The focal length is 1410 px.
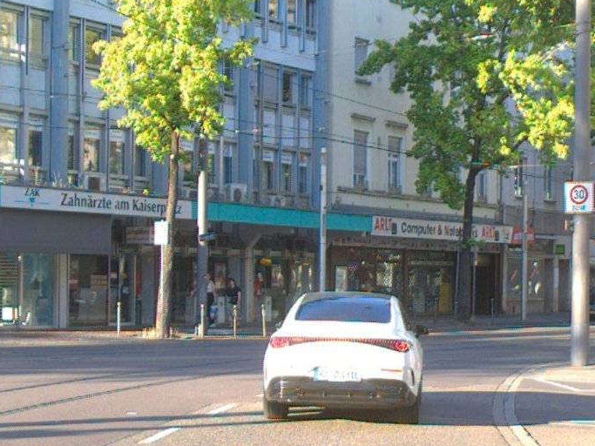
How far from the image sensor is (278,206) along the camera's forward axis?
5134 centimetres

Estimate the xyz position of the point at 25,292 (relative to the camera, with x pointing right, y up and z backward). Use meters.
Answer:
(-8.14, -1.98, -42.69)

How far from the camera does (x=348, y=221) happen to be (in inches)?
2062

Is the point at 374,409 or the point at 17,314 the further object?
the point at 17,314

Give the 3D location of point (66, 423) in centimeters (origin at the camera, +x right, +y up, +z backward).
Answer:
(-254, -211, -1559)

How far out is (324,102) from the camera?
5514 centimetres

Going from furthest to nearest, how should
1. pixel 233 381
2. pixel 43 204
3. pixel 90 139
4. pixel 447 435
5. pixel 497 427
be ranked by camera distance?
pixel 90 139 > pixel 43 204 > pixel 233 381 > pixel 497 427 > pixel 447 435

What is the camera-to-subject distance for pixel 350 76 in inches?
2232

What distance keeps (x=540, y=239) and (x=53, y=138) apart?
34995mm

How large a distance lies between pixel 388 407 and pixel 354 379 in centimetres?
49

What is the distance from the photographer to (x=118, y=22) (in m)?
46.3

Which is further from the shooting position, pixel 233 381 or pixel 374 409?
pixel 233 381

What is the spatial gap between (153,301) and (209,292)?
188cm

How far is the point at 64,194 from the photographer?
40.4m

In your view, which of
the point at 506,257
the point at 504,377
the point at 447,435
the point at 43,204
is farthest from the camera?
the point at 506,257

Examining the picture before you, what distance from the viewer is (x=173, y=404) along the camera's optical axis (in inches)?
715

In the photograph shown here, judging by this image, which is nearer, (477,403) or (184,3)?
(477,403)

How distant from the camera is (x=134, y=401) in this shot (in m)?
18.6

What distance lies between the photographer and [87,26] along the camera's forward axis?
45246 millimetres

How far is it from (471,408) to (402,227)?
37520mm

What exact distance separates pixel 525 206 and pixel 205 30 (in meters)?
24.2

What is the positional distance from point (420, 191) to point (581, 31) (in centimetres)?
2614

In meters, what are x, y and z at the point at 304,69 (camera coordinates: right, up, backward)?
(0.30, 5.67, -54.83)
